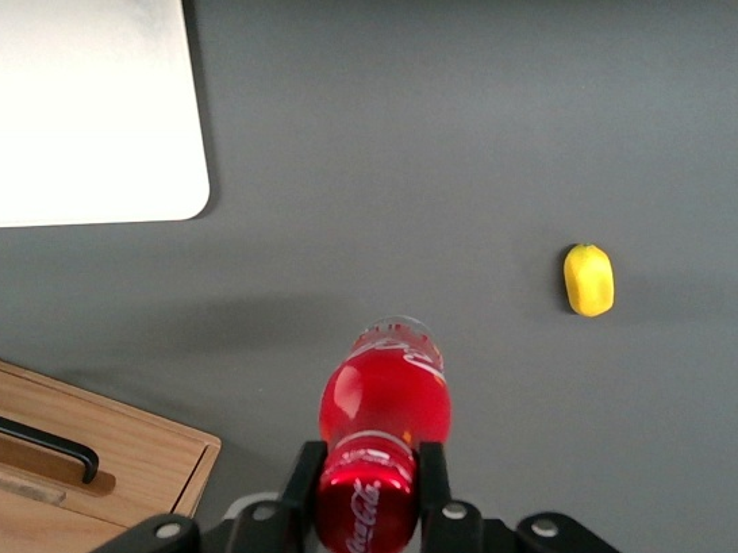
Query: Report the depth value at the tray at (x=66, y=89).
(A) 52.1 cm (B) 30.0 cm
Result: A
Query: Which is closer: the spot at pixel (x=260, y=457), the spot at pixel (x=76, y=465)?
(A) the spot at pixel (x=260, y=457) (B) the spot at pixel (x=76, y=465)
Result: B
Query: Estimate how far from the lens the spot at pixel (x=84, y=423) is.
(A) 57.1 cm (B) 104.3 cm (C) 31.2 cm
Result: A
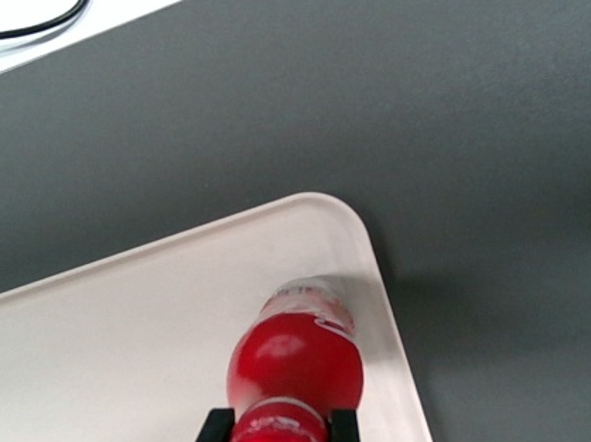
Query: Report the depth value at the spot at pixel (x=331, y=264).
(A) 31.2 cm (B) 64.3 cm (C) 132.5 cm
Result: A
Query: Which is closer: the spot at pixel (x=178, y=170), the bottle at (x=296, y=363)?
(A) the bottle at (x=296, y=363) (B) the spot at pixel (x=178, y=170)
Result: A
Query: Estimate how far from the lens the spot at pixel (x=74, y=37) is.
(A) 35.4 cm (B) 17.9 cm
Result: A
